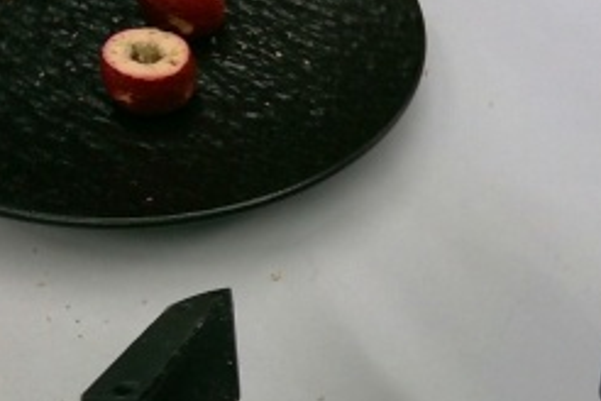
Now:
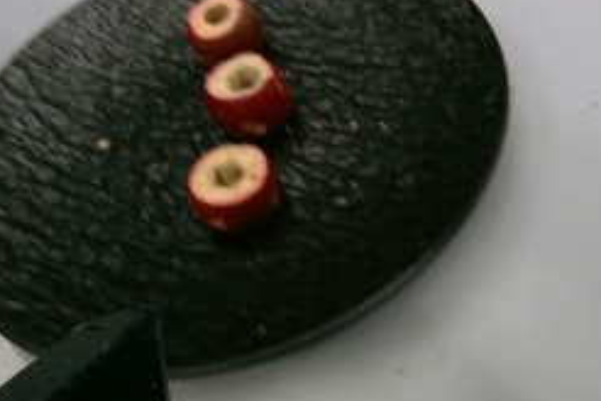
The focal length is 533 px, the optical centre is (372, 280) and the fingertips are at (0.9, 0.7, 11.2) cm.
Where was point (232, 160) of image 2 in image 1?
[154, 42]
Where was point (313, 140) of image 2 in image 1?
[236, 57]
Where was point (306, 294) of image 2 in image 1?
[201, 181]
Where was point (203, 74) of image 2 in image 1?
out of view
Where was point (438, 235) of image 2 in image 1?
[338, 160]
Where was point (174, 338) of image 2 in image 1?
[53, 189]
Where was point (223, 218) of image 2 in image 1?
[130, 93]
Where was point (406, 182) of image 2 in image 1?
[317, 113]
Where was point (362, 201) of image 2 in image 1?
[272, 120]
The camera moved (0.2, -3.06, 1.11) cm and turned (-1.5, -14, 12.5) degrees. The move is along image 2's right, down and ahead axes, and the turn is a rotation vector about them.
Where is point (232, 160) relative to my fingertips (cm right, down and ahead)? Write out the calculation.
Same point in image 1: (154, 42)
Lens distortion: small
Without the rotation = (154, 42) rotated by (1.5, 14, -12.5) degrees = (249, 80)
Shift in y = 80 - 160 = -80 px
Pixels from centre = 80 - 280 = -200 px
Depth = (focal length * move down - pixels from centre * move ahead) / shift = (533 * (-3.06) - (-200) * 1.11) / (-80) = (-1630.98 - (-222)) / (-80) = -1408.98 / (-80) = 17.6 cm
Right of the camera = (x - centre x) * depth / focal length = (232 - 372) * 17.6 / 533 = -4.6 cm
Down from the camera = (y - centre y) * depth / focal length = (160 - 280) * 17.6 / 533 = -4.0 cm
From the fingertips = (right, down, depth) - fingertips = (-4.6, -4.0, 17.6) - (0.9, 0.7, 11.2) = (-5.5, -4.7, 6.4) cm
Would closing now pinch that exact spot? no
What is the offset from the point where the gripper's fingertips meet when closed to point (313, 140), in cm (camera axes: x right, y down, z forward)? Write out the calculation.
Same point in image 1: (236, 57)
Lens distortion: small
Without the rotation = (236, 57) rotated by (1.5, 14, -12.5) degrees = (323, 70)
Shift in y = 70 - 140 = -70 px
Pixels from centre = 70 - 280 = -210 px
Depth = (focal length * move down - pixels from centre * move ahead) / shift = (533 * (-3.06) - (-210) * 1.11) / (-70) = (-1630.98 - (-233.1)) / (-70) = -1397.88 / (-70) = 20.0 cm
Right of the camera = (x - centre x) * depth / focal length = (313 - 372) * 20.0 / 533 = -2.2 cm
Down from the camera = (y - centre y) * depth / focal length = (140 - 280) * 20.0 / 533 = -5.3 cm
From the fingertips = (right, down, depth) - fingertips = (-2.2, -5.3, 20.0) - (0.9, 0.7, 11.2) = (-3.1, -6.0, 8.8) cm
Would closing now pinch that exact spot? no
